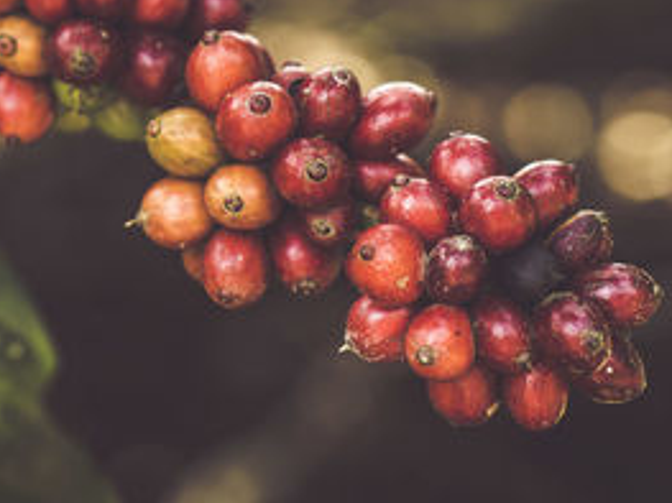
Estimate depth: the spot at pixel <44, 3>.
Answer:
199 mm
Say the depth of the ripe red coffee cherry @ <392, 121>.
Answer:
188 mm
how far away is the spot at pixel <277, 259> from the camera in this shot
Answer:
190 mm
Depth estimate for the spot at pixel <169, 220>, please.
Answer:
191 mm
